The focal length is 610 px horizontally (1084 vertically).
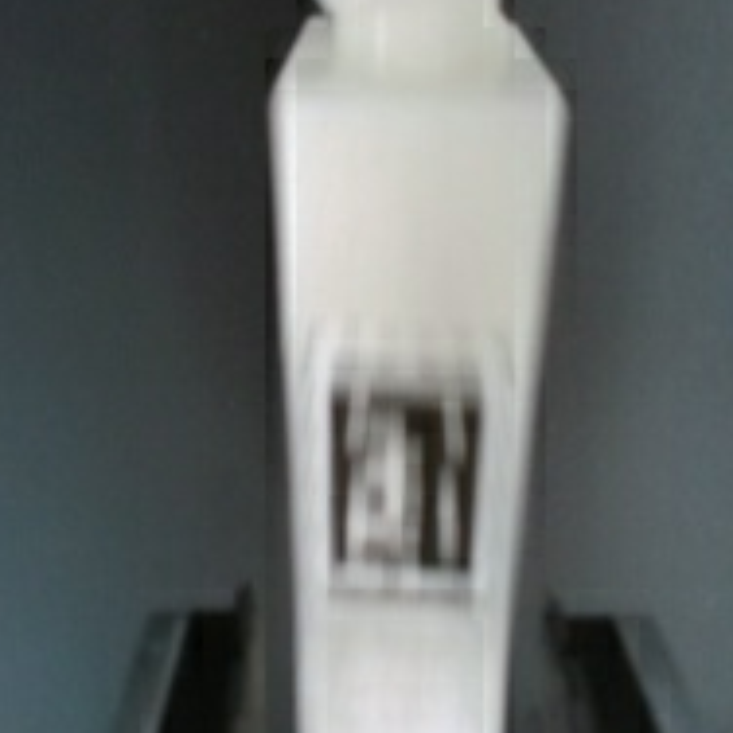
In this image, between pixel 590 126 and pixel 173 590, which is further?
pixel 173 590

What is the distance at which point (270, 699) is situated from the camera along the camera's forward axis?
5.36 inches

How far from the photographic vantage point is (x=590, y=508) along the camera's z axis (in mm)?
124

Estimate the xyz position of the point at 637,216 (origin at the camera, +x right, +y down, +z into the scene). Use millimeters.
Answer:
(48, -15, 110)

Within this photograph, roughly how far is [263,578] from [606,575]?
71 mm

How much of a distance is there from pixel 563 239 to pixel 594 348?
0.046ft

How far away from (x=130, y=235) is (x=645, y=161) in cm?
9.3

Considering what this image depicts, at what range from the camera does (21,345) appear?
11.9 cm

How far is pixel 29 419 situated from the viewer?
123 millimetres

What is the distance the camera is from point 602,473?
0.123 meters

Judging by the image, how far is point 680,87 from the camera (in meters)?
0.105

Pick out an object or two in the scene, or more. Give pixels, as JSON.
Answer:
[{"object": "white block leg", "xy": [411, 294]}]

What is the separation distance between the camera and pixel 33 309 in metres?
0.118

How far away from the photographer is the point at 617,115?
0.106m

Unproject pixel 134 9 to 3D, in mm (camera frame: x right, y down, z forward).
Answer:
(-40, -34, 105)

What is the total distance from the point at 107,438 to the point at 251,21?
56 mm

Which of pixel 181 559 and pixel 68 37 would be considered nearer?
pixel 68 37
